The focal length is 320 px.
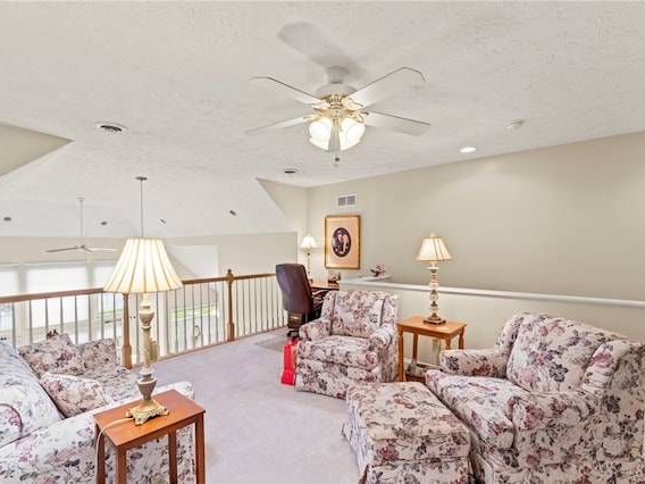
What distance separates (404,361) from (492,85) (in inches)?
112

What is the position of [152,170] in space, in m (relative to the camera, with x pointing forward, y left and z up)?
(4.17, 2.25, 0.94)

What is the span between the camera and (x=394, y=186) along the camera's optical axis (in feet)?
15.0

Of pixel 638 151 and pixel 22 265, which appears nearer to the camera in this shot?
pixel 638 151

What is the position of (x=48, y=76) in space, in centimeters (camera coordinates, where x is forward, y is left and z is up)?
(184, 162, 97)

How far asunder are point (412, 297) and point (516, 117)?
198 centimetres

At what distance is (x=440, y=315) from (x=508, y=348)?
99 cm

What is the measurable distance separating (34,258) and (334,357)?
7173mm

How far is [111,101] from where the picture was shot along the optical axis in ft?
7.17

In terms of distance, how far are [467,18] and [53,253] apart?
8.44 meters

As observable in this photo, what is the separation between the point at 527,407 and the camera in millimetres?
1699

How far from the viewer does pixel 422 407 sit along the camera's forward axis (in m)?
1.99

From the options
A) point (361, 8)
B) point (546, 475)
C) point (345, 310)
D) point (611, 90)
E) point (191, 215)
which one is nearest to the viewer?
point (361, 8)

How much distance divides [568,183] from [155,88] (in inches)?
149

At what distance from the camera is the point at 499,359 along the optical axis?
2.44 meters

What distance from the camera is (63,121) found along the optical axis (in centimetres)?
248

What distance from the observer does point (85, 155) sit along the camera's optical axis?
3.43m

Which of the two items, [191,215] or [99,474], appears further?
[191,215]

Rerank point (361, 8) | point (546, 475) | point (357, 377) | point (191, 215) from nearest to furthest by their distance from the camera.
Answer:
point (361, 8) < point (546, 475) < point (357, 377) < point (191, 215)

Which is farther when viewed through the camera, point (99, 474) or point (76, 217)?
point (76, 217)

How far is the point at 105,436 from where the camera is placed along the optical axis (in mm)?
1415

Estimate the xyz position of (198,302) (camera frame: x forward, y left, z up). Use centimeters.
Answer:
(800, 315, -154)

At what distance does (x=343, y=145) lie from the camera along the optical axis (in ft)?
6.93
